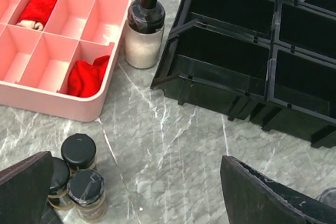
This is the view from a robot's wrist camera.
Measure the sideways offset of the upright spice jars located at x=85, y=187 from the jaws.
Left by 64 millimetres.
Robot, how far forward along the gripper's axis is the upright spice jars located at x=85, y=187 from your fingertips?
76 millimetres.
